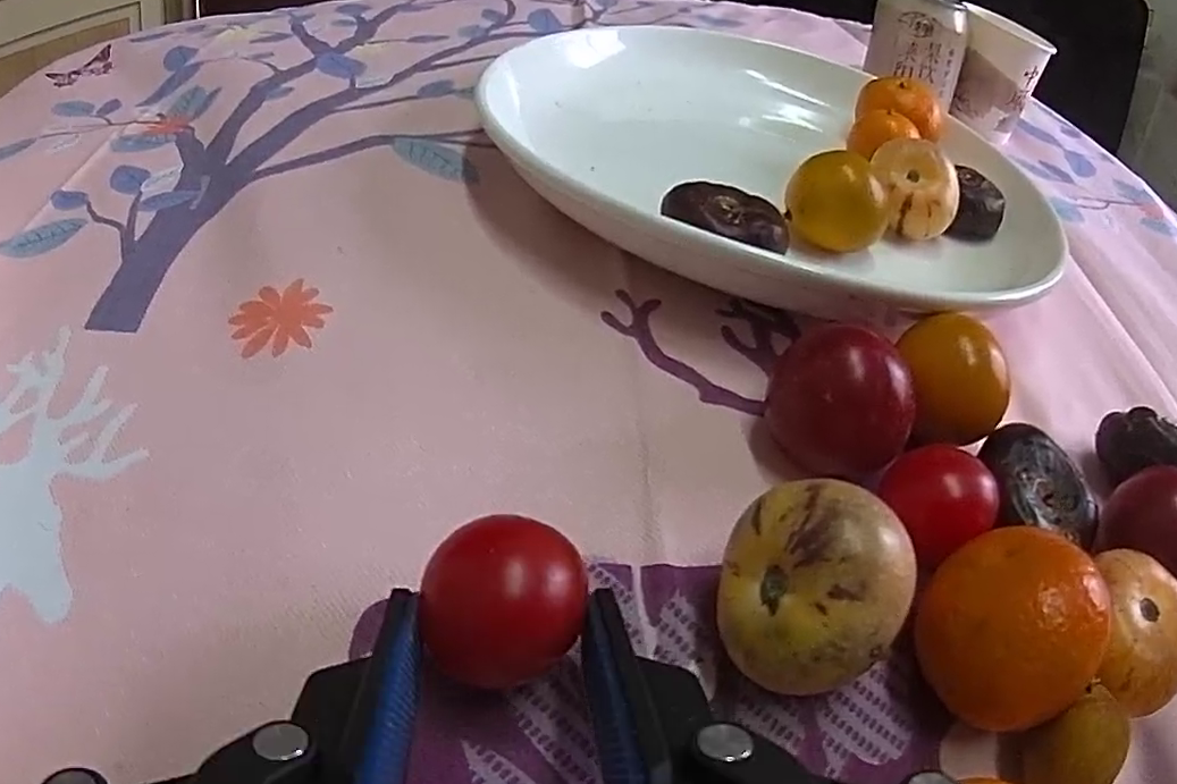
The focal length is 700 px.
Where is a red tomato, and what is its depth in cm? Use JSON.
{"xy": [506, 586], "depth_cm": 10.8}
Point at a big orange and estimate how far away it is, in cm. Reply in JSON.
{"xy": [1010, 622], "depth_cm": 10.1}
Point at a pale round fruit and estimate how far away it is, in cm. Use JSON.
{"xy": [815, 586], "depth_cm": 11.0}
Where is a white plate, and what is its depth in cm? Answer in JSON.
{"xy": [613, 115], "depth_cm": 29.9}
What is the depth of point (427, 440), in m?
0.17
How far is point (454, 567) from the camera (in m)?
0.11
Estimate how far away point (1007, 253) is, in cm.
22.9
